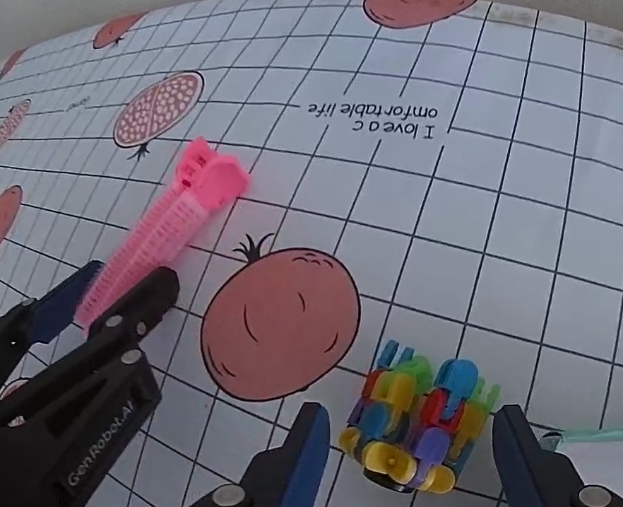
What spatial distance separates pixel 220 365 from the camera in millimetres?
181

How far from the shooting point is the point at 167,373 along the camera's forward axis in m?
0.190

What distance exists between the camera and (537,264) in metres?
0.151

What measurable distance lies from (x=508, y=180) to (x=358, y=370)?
0.101m

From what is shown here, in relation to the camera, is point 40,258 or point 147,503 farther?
point 40,258

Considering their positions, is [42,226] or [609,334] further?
[42,226]

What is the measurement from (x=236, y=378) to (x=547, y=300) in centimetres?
13.0

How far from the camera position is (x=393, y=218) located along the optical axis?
18.0cm

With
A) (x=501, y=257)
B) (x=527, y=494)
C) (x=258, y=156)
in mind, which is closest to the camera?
(x=527, y=494)

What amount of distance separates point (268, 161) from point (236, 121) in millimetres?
43

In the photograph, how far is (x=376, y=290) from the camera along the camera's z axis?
17.0 cm

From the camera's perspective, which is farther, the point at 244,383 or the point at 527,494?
the point at 244,383

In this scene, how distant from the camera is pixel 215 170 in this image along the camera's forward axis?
20.2 cm

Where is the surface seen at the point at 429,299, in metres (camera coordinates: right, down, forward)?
(0.045, 0.017, 0.160)

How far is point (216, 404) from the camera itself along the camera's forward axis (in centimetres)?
17.5

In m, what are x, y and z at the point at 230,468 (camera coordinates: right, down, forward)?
(-0.037, 0.086, 0.161)

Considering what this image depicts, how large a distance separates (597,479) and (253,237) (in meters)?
0.176

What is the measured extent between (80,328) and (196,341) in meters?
0.080

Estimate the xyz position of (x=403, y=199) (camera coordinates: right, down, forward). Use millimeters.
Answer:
(39, -24, 182)

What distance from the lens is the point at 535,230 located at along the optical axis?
156mm

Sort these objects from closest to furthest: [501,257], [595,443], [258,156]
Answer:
[595,443], [501,257], [258,156]

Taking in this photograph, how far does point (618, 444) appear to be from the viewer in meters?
0.111

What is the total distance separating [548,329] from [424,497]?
76 mm
